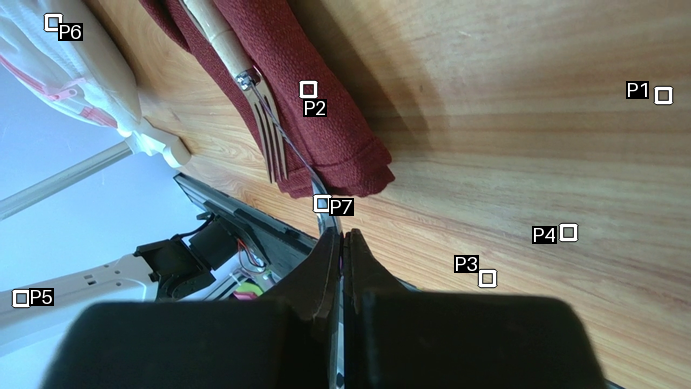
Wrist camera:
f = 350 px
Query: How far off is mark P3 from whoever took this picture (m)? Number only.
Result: 0.149
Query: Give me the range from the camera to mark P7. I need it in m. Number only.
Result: 0.147
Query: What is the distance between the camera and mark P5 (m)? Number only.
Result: 0.354
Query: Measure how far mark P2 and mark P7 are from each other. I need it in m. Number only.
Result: 0.050
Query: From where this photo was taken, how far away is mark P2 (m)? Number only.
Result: 0.115
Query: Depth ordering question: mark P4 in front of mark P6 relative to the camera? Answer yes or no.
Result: yes
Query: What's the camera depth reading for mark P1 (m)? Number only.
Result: 0.067
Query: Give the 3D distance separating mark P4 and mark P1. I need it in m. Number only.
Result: 0.048
